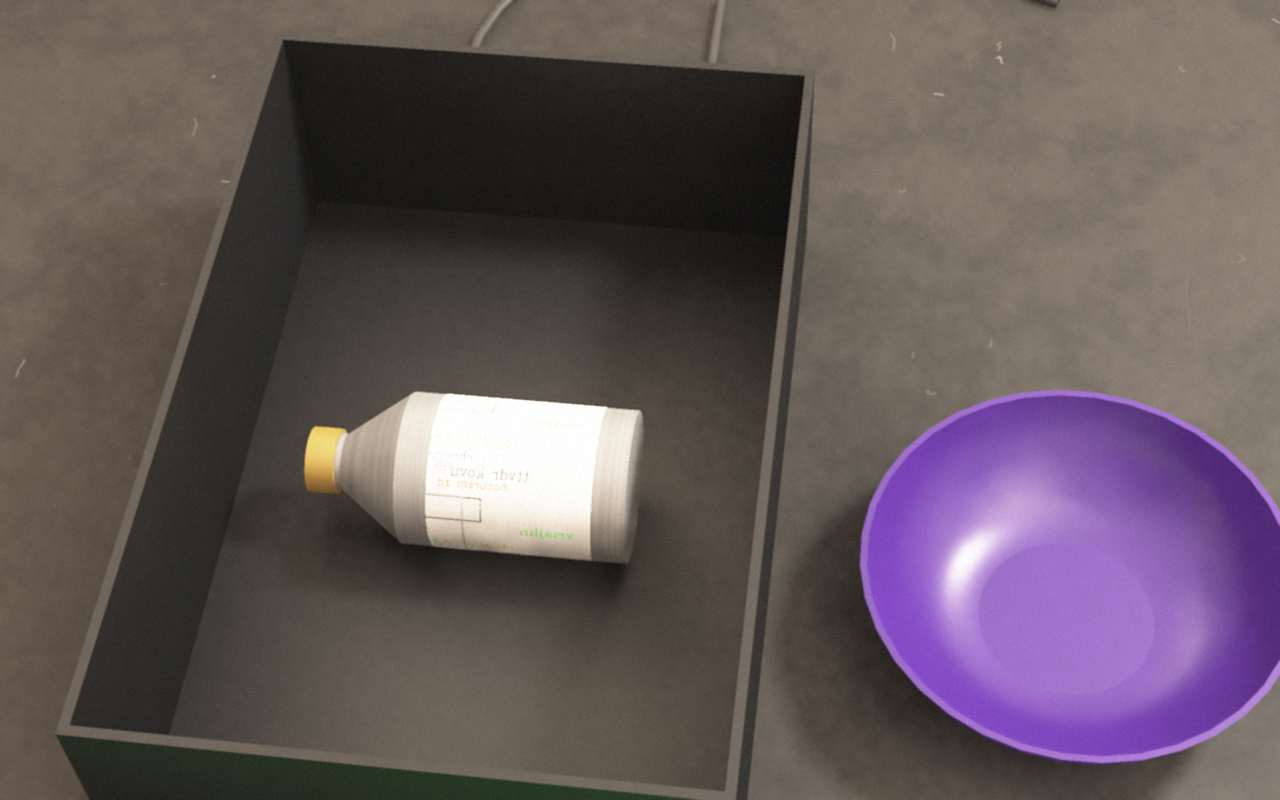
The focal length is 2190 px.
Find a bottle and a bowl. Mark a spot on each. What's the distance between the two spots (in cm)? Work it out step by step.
Bottle: at (491, 474), depth ≈ 96.4 cm
Bowl: at (1077, 576), depth ≈ 99.7 cm
Offset across the image ≈ 26.9 cm
Depth offset = 99.7 - 96.4 = 3.3 cm
Straight-line distance = √(offset across the image² + depth offset²) = √(26.9² + 3.3²) = 27.1 cm
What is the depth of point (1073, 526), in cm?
101.2
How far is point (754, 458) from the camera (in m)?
1.042
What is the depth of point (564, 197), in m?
1.121
